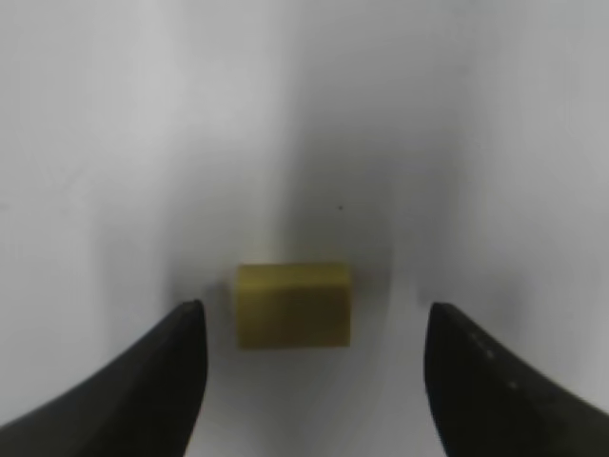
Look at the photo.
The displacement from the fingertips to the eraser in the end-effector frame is one centimetre left, one centimetre up and one centimetre forward.
